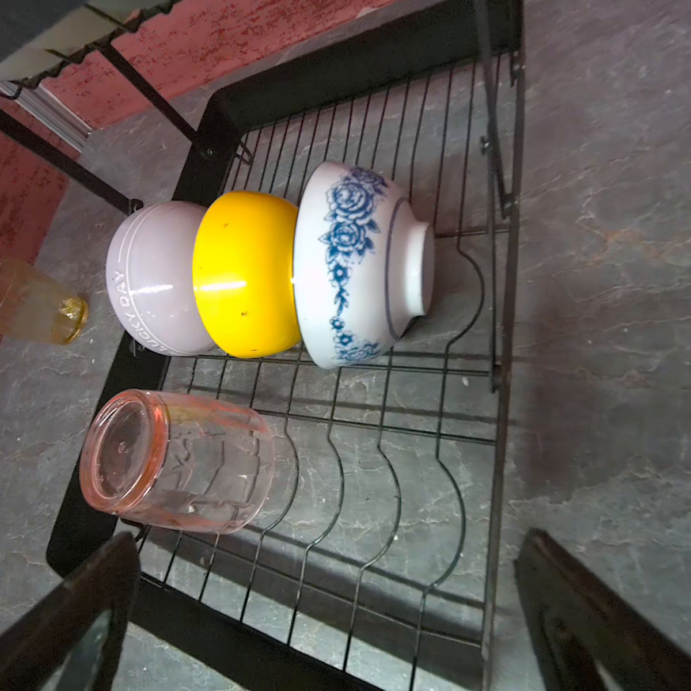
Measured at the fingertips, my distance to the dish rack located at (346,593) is 18 centimeters.
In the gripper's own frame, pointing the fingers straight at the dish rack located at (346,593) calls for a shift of 2 centimeters right and 15 centimeters down.
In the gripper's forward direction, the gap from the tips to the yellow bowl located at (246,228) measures 17 centimeters.
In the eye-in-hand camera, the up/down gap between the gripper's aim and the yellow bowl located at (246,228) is 4 centimeters up.
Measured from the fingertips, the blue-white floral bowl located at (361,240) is 13 centimeters away.
